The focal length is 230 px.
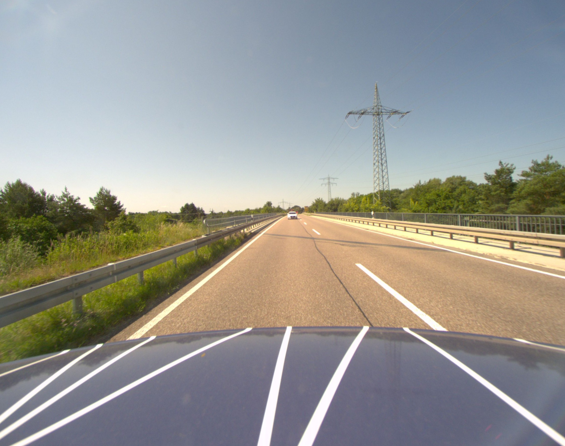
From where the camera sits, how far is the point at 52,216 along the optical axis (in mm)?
38445

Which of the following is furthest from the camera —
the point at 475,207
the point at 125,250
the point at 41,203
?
the point at 475,207

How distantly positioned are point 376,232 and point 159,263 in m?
14.1

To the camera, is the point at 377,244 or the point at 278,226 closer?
the point at 377,244

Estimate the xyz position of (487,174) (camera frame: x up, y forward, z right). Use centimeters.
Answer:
(772, 3428, 3235)

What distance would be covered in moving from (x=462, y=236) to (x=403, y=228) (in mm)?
4576

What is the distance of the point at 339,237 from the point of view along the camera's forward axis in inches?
521

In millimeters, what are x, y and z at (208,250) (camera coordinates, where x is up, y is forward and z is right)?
(-1049, 9052, -2866)

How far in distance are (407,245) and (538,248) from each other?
14.2 feet

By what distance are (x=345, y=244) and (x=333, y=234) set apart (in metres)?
4.42

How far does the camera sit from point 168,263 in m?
5.55

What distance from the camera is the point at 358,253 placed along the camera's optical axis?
853 centimetres

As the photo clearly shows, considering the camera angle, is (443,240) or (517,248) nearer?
(517,248)

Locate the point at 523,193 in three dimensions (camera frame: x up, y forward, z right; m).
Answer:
(3.25, 23.78, 26.47)

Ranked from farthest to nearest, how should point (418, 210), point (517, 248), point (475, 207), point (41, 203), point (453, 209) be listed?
point (475, 207) > point (41, 203) > point (418, 210) > point (453, 209) > point (517, 248)

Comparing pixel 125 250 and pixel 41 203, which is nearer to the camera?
pixel 125 250

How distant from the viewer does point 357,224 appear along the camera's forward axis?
2268 centimetres

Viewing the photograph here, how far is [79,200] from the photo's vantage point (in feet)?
135

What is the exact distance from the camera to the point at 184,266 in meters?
6.53

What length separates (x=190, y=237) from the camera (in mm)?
13937

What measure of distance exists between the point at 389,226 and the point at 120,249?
57.0ft

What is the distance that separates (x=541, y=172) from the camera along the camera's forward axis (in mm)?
23065

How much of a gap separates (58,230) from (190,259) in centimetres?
4038
